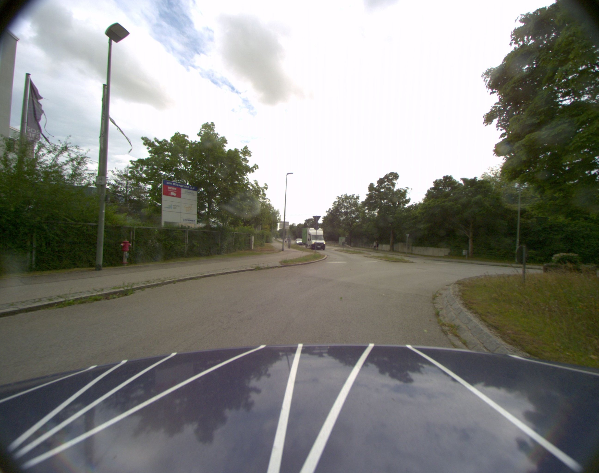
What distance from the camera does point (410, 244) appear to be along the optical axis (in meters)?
33.3

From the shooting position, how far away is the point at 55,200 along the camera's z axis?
6.67 metres

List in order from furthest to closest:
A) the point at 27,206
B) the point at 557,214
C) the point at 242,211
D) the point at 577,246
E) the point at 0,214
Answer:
1. the point at 577,246
2. the point at 242,211
3. the point at 557,214
4. the point at 27,206
5. the point at 0,214

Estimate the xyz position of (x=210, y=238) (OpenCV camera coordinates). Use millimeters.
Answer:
(-6081, 0, 14254)

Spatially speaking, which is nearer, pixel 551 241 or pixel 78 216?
pixel 78 216

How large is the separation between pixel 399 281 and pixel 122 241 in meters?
12.0

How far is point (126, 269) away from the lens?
884cm

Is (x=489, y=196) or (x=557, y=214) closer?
(x=557, y=214)

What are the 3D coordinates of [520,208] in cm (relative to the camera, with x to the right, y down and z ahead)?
(2012, -281, 1928)

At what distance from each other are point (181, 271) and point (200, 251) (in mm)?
4830

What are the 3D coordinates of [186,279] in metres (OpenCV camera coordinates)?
(-4.14, 1.46, 7.66)

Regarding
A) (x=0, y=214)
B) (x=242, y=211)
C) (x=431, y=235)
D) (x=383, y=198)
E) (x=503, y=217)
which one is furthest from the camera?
(x=383, y=198)

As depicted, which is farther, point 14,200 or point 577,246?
point 577,246

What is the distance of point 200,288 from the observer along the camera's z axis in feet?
21.9

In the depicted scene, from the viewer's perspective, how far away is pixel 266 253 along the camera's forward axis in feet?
60.9

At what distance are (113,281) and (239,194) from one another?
8.37m

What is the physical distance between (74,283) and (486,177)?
3280cm

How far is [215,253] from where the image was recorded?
14645mm

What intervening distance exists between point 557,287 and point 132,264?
48.7ft

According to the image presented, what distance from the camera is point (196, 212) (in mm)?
13484

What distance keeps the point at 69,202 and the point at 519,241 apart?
110 feet

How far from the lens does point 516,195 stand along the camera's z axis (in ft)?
73.5

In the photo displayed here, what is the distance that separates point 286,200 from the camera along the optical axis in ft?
72.9
